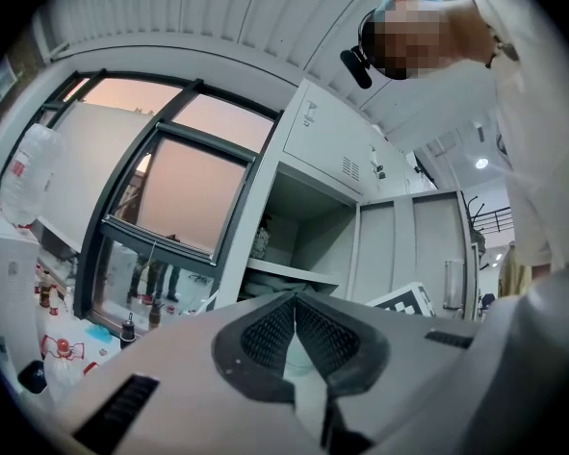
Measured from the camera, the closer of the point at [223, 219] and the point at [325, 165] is the point at [325, 165].
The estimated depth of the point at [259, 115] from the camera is one hundred twenty-four centimetres.
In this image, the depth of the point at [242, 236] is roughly twenty-four centimetres.
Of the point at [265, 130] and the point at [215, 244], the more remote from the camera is the point at [265, 130].
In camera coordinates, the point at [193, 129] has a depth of eighty-six centimetres.
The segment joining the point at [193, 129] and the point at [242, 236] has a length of one hundred fifteen centimetres.
